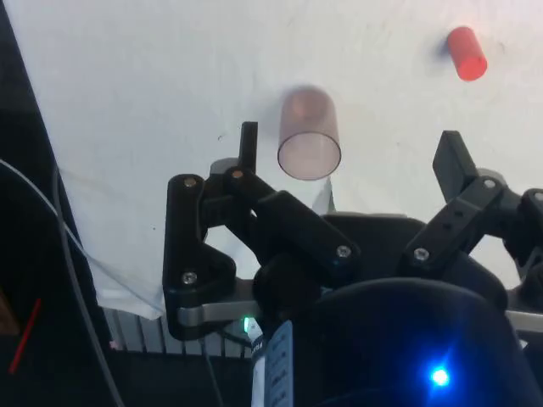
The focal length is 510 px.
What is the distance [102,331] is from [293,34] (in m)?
0.712

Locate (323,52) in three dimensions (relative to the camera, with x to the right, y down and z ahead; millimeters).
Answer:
(55, -174, 562)

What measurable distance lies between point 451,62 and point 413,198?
207 mm

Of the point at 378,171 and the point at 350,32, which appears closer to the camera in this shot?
the point at 350,32

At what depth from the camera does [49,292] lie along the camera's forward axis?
1167 mm

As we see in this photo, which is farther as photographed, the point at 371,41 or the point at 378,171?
the point at 378,171

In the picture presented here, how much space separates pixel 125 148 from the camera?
670mm

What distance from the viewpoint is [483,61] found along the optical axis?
1.649 feet

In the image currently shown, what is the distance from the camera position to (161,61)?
57.6 centimetres

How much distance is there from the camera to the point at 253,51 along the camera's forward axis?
0.563 meters

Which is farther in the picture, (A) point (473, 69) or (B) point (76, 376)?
(B) point (76, 376)

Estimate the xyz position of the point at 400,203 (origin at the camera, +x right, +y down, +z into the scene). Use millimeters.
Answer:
(178, -12, 723)

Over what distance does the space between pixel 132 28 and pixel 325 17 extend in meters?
0.202

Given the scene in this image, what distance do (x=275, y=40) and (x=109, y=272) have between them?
501 millimetres

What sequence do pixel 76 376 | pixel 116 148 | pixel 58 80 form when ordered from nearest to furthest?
pixel 58 80, pixel 116 148, pixel 76 376

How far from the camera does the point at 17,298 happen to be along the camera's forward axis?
1.167m

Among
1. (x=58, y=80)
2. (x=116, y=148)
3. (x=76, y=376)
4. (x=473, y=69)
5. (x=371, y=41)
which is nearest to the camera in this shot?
(x=473, y=69)

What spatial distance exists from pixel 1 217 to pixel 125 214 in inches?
27.11

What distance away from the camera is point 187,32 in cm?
55.0

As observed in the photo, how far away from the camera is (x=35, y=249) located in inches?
49.43

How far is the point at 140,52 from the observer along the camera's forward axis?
0.568 m

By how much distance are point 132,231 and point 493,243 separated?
543mm

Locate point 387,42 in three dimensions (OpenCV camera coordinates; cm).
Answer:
(12.1, -18.1, 55.2)
